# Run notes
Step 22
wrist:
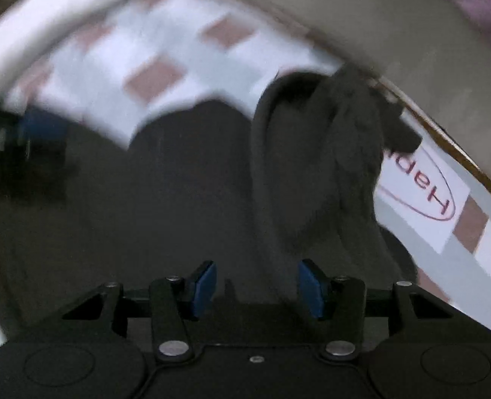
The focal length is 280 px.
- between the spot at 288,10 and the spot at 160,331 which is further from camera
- The spot at 288,10 sits farther back.
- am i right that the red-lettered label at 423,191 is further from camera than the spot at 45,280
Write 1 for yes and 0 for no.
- 1
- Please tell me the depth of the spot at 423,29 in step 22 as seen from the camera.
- It's roughly 8.9in from the lens.
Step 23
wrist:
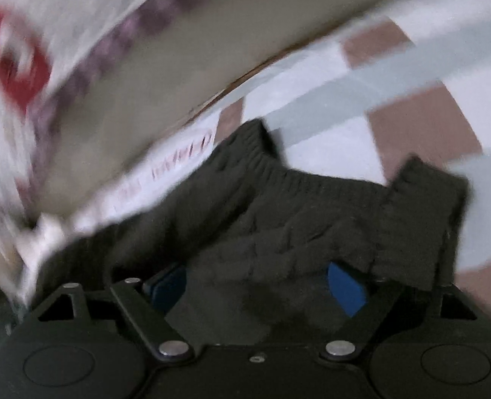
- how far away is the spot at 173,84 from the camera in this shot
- Roughly 15.8in.
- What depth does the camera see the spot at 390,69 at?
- The depth is 7.8in.
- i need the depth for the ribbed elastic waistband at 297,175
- I'd say 6.9in.
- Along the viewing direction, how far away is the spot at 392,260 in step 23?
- Roughly 4.3in from the viewpoint.
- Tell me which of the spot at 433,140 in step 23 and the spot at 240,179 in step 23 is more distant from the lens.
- The spot at 240,179 in step 23 is deeper.
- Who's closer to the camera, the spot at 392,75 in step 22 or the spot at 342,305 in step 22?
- The spot at 342,305 in step 22 is nearer the lens.
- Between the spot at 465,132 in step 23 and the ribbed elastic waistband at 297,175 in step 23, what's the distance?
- About 4.5in, straight-line.
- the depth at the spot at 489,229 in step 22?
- Close to 10.2in.
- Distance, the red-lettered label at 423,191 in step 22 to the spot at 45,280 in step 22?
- They're about 16.9in apart.
